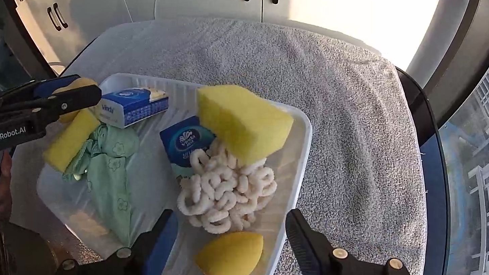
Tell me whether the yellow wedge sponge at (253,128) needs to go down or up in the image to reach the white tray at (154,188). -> Down
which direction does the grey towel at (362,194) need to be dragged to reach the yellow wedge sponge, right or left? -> Left
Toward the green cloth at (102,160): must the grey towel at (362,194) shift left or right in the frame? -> Left
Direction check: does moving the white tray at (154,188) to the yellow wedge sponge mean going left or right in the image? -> Right
